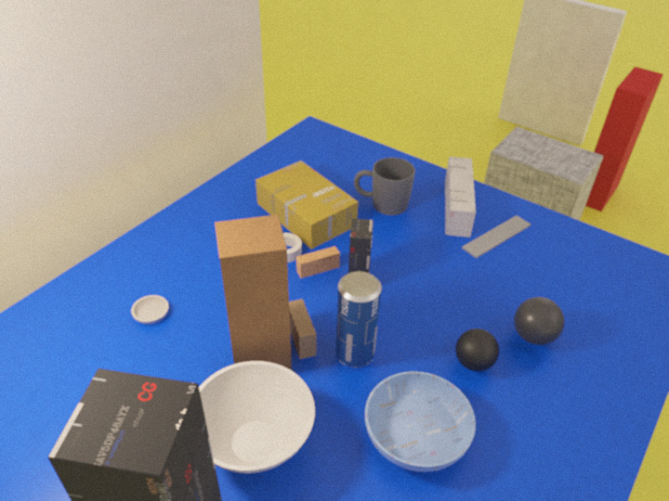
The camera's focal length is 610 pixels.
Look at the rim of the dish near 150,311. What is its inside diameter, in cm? 4 cm
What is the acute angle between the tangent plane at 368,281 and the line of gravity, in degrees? 89°
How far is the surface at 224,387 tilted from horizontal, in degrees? 62°
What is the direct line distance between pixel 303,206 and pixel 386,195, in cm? 15 cm
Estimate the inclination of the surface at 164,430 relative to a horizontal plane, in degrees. 0°
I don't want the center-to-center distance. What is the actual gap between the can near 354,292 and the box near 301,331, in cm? 3 cm
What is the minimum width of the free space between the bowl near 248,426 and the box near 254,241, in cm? 2 cm
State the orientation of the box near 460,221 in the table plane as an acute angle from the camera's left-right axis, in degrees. 83°
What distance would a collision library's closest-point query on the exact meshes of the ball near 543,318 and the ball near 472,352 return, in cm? 4 cm
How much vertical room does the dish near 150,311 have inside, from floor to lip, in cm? 1 cm
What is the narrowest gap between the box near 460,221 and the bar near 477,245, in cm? 1 cm
